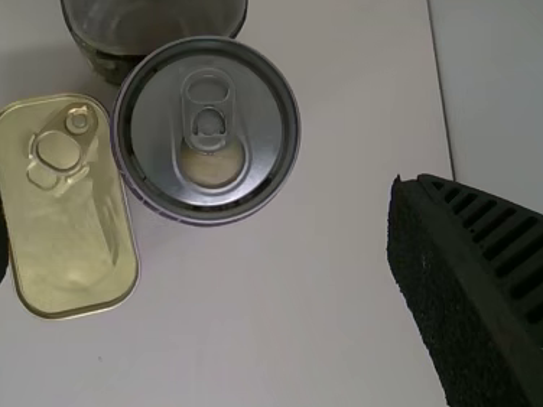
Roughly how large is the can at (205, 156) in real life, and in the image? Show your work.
True size ~ 5.5 cm
Edges: (205, 36), (205, 224)
Size in the image = 224 - 36 = 188 px
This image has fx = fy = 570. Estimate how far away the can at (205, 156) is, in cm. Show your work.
Depth = focal length * true size / size in the image = 570 * 5.5 / 188 = 16.7 cm
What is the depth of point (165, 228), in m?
0.309
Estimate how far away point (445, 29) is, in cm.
33.2
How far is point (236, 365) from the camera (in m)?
0.311
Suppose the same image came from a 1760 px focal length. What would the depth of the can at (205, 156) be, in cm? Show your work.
Depth = focal length * true size / size in the image = 1760 * 5.5 / 188 = 51.5 cm
